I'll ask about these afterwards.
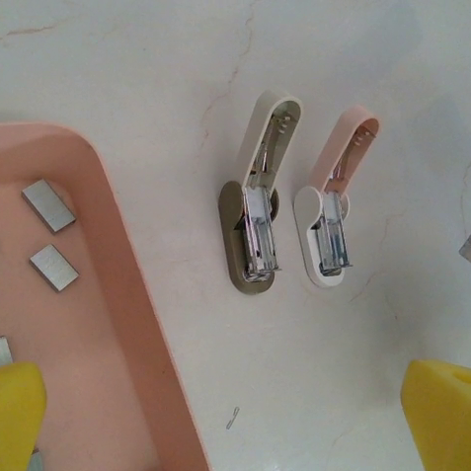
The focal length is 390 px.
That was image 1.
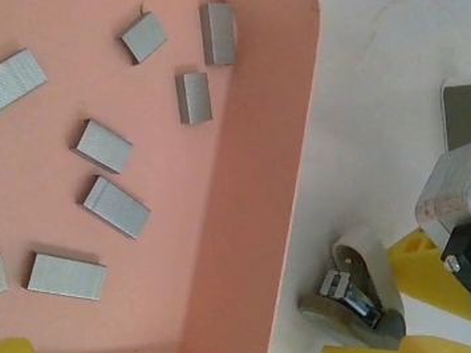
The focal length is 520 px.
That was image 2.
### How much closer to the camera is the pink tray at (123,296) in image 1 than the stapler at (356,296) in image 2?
8.4 centimetres

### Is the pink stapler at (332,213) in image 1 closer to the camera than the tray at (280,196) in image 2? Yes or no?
no

